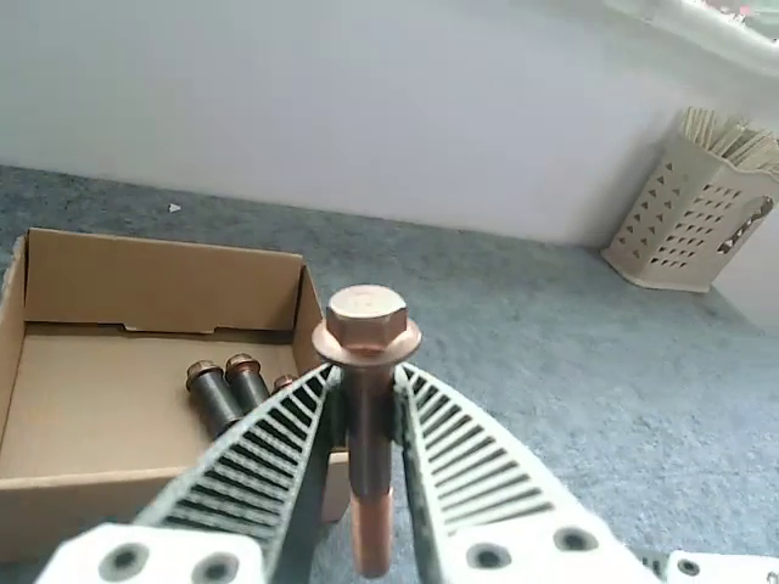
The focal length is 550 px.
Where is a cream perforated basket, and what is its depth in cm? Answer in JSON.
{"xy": [700, 201], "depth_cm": 59.0}
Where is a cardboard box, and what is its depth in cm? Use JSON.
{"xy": [73, 280], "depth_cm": 30.2}
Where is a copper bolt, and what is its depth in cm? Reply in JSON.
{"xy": [363, 426], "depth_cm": 12.2}
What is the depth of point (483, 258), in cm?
56.8
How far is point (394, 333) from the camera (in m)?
0.12
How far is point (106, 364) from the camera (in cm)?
30.4
